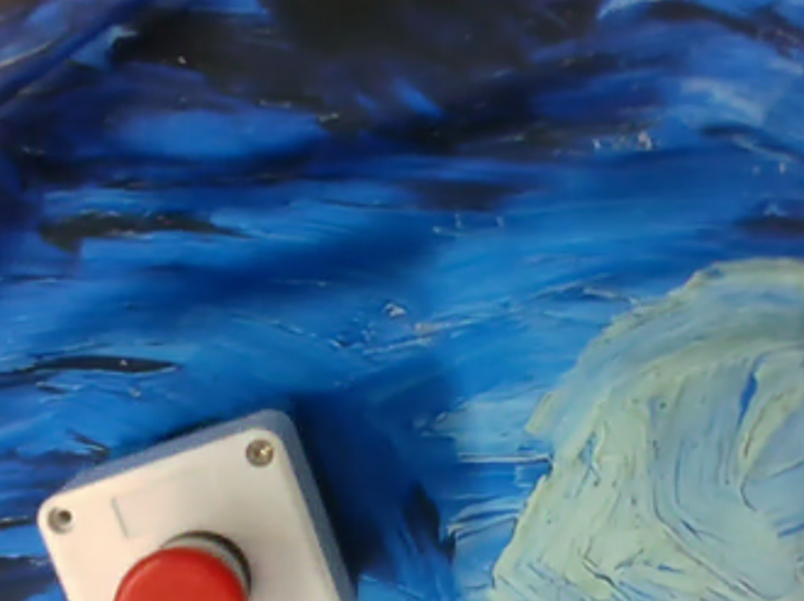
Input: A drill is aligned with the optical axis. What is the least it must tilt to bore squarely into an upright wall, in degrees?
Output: approximately 86°
